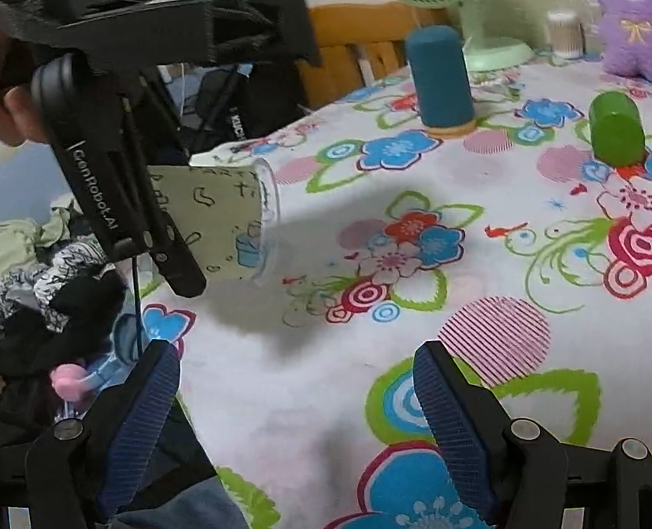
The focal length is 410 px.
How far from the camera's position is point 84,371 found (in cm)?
70.3

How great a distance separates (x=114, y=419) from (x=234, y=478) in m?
0.118

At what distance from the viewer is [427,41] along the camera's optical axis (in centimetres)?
33.1

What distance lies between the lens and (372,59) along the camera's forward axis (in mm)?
875

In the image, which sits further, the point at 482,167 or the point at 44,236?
the point at 44,236

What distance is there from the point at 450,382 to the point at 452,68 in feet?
1.110

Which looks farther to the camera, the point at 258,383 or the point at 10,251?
the point at 10,251

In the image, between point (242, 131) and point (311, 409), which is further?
point (242, 131)

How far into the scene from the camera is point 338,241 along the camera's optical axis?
302 millimetres

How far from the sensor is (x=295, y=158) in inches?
17.94

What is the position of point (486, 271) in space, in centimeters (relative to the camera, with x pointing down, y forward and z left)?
(0.5, 23.3, -9.6)

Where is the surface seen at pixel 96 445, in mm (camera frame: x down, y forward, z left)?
(38, 67, 46)

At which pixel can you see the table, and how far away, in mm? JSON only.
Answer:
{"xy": [531, 320], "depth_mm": 195}

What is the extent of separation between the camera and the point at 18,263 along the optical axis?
3.060 ft

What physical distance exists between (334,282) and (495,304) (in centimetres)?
10.6

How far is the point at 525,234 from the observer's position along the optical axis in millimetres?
246

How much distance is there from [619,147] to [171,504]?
0.521 metres

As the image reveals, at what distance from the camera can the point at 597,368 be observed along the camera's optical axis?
0.522 ft
